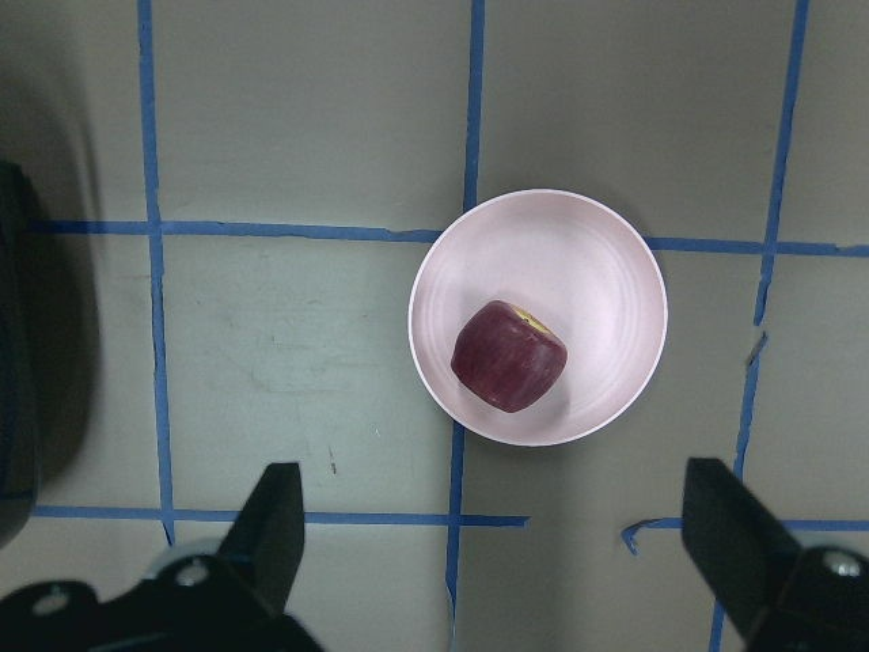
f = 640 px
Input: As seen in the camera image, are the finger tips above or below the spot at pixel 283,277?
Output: The finger tips appear below the spot at pixel 283,277 in the camera image.
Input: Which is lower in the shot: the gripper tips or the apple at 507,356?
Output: The gripper tips are lower in the shot.
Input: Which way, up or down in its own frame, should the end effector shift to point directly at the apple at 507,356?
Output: Move the gripper down.
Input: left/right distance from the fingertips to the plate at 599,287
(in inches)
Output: Roughly 4.0 inches right for the plate at 599,287.
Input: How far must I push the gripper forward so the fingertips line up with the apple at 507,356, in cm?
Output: Roughly 26.7 centimetres.
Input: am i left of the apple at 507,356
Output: Yes
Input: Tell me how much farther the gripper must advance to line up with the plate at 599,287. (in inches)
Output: Roughly 13.7 inches.
